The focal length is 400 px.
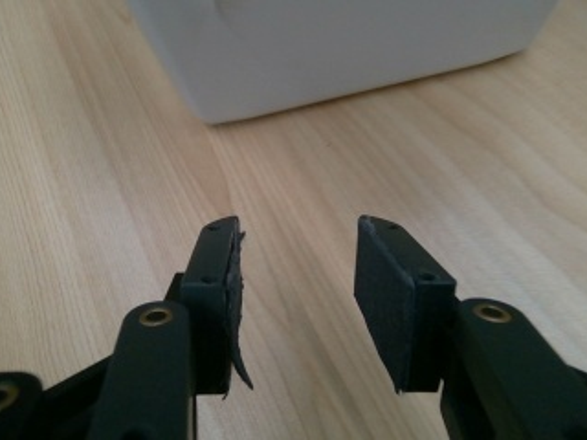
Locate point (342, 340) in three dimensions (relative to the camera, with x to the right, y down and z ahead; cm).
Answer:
(1.7, 4.2, 14.3)

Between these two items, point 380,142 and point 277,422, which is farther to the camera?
point 380,142

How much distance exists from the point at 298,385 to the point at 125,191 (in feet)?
0.366

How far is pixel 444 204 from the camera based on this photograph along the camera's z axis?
6.24 inches

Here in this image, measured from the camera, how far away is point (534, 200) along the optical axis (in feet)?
0.511

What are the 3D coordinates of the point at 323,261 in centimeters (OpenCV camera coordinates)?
(1.1, 1.6, 15.4)

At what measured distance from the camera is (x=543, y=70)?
0.582 ft

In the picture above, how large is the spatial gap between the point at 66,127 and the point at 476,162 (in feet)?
0.630

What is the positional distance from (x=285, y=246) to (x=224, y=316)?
8.7cm

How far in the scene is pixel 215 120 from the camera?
171 mm

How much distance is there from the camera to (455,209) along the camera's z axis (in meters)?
0.157

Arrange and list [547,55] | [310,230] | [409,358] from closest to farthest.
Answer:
[409,358] → [310,230] → [547,55]

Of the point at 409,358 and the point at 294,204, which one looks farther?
the point at 294,204

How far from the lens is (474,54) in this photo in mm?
168

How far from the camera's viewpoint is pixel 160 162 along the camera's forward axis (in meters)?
0.180

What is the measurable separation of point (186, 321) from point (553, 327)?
0.129 m

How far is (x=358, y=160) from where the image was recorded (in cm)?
17.0
